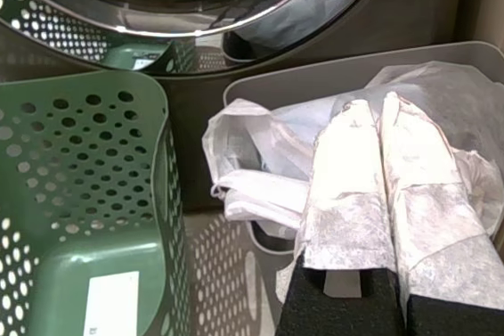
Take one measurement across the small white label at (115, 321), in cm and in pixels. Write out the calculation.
Physical span ≈ 7.3 cm
Edge pixels: (84, 320), (136, 323)
Apparent span = √((136 − 84)² + (323 − 320)²) = 52 px
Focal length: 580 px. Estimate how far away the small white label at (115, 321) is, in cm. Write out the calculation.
Depth = focal length × physical span ÷ apparent span = 580 × 7.3 ÷ 52 = 81.4 cm
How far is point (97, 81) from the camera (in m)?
0.693
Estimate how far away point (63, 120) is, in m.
0.725
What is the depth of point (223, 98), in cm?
68.5
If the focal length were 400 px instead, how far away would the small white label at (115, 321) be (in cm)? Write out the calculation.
Depth = focal length × physical span ÷ apparent span = 400 × 7.3 ÷ 52 = 56.2 cm
